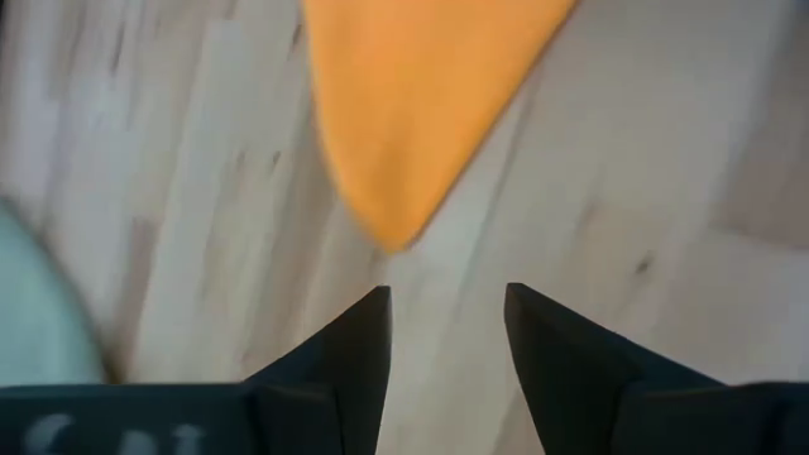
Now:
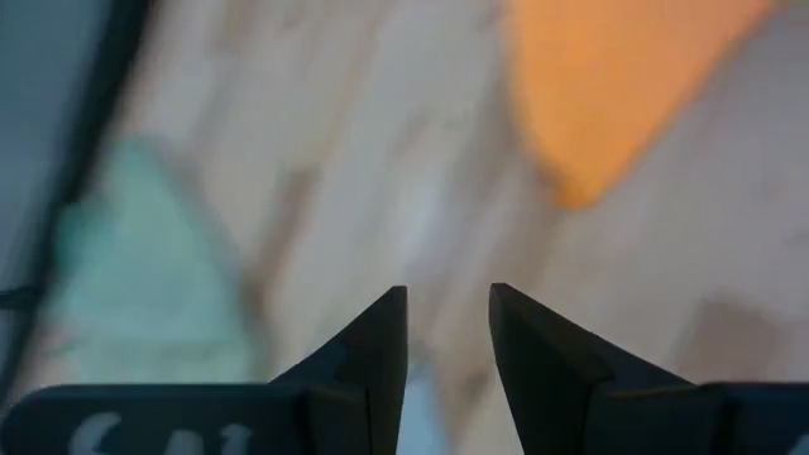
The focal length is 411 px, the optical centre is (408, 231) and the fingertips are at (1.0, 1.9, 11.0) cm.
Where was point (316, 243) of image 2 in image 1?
[166, 291]
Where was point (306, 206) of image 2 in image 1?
[152, 255]
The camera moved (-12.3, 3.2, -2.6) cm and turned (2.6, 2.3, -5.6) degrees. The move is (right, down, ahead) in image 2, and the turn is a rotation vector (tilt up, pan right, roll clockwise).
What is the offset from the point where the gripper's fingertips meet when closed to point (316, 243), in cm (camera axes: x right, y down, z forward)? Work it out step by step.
In image 1: (166, 291)
Lens distortion: small
Without the rotation = (166, 291) rotated by (-2.6, -2.3, 5.6) degrees = (136, 286)
Parallax in x = 136 - 316 = -180 px
Pixels from centre = 136 - 408 = -272 px
Depth = (focal length × move right - pixels from centre × move ahead) / parallax = (411 × (-12.3) - (-272) × (-2.6)) / (-180) = (-5055.3 - 707.2) / (-180) = -5762.5 / (-180) = 32.0 cm
Right of the camera = (x - centre x) × depth / focal length = (316 - 408) × 32.0 / 411 = -7.2 cm
Down from the camera = (y - centre y) × depth / focal length = (243 - 231) × 32.0 / 411 = 0.9 cm
Offset = (right, down, depth) - fingertips = (-7.2, 0.9, 32.0) - (1.0, 1.9, 11.0) = (-8.2, -1.0, 21.0) cm
Between the fingers? no
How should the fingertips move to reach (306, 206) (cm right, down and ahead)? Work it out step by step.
In image 1: (152, 255)
Lens distortion: small
Without the rotation = (152, 255) rotated by (-2.6, -2.3, 5.6) degrees = (126, 248)
Parallax in x = 126 - 306 = -180 px
Pixels from centre = 126 - 408 = -282 px
Depth = (focal length × move right - pixels from centre × move ahead) / parallax = (411 × (-12.3) - (-282) × (-2.6)) / (-180) = (-5055.3 - 733.2) / (-180) = -5788.5 / (-180) = 32.2 cm
Right of the camera = (x - centre x) × depth / focal length = (306 - 408) × 32.2 / 411 = -8.0 cm
Down from the camera = (y - centre y) × depth / focal length = (206 - 231) × 32.2 / 411 = -2.0 cm
Offset = (right, down, depth) - fingertips = (-8.0, -2.0, 32.2) - (1.0, 1.9, 11.0) = (-9.0, -3.9, 21.2) cm
Between the fingers? no
